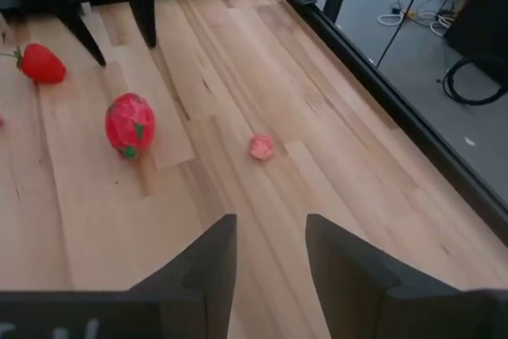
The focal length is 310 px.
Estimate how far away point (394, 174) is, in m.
0.341
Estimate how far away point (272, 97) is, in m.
0.385
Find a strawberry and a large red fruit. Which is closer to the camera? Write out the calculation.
Strawberry: pixel (40, 66), depth: about 33.8 cm
Large red fruit: pixel (131, 118), depth: about 28.5 cm
Comparison: 28.5 < 33.8
Closer: large red fruit
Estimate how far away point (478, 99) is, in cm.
177.0
